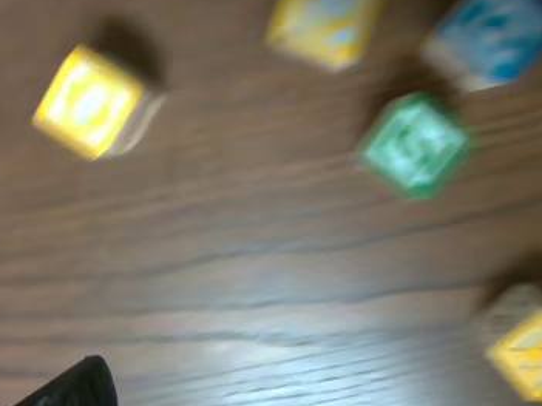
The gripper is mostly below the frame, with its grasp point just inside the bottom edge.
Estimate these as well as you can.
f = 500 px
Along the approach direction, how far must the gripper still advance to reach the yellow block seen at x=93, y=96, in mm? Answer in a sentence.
To be level with the yellow block seen at x=93, y=96, the gripper must still advance 114 mm.
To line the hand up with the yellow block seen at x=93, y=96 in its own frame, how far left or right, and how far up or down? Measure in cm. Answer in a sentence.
It's 8.4 cm left and 3.0 cm up in the gripper's frame.
